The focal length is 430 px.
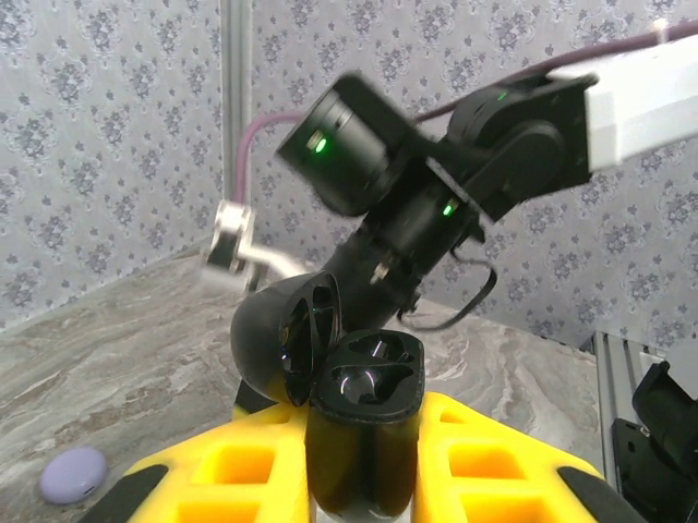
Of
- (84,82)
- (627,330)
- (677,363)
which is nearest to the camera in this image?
(677,363)

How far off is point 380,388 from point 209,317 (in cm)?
58.0

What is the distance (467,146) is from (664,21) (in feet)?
1.677

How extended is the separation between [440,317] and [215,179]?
0.521 metres

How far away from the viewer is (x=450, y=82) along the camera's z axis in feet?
2.177

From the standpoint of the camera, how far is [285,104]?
0.804 metres

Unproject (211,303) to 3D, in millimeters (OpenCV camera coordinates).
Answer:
(-207, 64, 652)

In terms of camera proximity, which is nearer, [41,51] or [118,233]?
[41,51]

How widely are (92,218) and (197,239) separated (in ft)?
0.794

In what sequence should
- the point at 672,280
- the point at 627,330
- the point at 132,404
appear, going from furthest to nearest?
the point at 627,330 → the point at 672,280 → the point at 132,404

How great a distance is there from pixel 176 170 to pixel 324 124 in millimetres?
622

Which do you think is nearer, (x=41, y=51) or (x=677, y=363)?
(x=677, y=363)

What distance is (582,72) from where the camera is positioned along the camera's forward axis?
219mm

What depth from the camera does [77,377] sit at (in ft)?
1.603

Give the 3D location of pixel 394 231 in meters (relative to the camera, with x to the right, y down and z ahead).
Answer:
(0.027, -0.017, 0.246)

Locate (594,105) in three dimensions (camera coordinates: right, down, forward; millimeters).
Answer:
(127, -80, 217)

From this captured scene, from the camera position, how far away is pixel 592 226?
2.105 feet

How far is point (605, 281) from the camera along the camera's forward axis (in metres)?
0.662

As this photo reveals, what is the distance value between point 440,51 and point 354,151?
20.33 inches

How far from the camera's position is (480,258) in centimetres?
73.8

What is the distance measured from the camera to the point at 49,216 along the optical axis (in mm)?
580

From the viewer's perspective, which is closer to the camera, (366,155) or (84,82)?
(366,155)

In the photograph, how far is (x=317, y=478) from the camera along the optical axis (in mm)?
69
